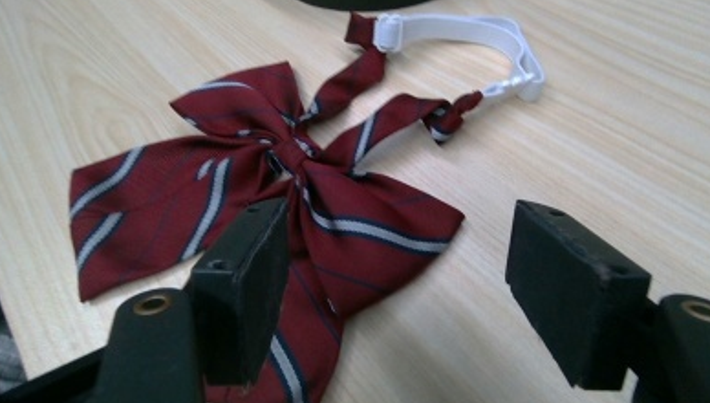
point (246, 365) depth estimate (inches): 2.7
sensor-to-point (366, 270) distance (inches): 5.1
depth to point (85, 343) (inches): 5.6
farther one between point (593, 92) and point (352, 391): point (593, 92)
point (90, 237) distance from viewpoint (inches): 6.1
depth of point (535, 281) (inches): 3.4
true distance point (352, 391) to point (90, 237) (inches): 4.6
